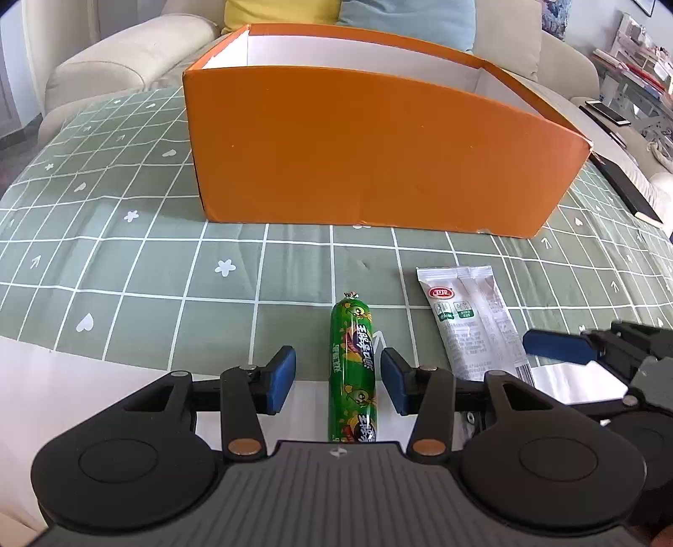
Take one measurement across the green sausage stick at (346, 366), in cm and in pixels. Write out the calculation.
Real span ≈ 2.0 cm
Edge pixels: (330, 366), (374, 366)
Span in the image = 374 - 330 = 44 px
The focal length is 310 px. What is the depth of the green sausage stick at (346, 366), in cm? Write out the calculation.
Distance from the camera = focal length · real span / span in the image = 310 · 2.0 / 44 = 14.1 cm
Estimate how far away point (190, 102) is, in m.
0.14
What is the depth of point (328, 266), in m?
0.21
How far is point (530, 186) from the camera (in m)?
0.20
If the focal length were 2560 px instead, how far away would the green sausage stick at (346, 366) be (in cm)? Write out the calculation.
Distance from the camera = focal length · real span / span in the image = 2560 · 2.0 / 44 = 116.4 cm
